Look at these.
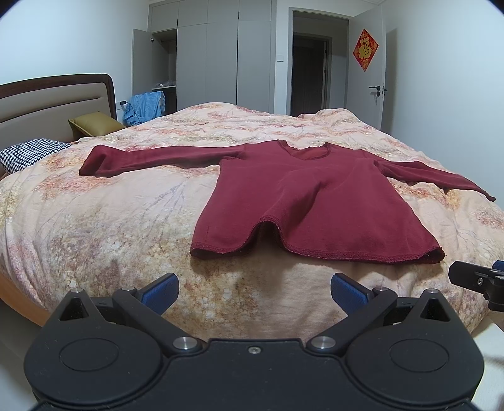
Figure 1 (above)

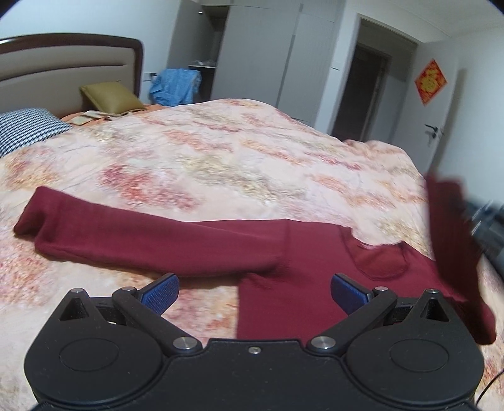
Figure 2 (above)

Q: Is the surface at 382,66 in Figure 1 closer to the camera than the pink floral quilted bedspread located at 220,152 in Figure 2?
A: nope
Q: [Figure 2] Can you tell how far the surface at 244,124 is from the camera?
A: 1.16 m
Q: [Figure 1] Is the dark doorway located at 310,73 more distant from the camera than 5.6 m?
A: nope
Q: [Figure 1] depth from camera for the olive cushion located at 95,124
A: 1.41 m
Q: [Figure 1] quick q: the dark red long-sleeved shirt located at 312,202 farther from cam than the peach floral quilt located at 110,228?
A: yep
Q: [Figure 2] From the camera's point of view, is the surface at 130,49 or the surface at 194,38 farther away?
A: the surface at 194,38
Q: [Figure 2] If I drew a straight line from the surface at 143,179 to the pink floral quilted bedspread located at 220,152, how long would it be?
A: 0.30 m
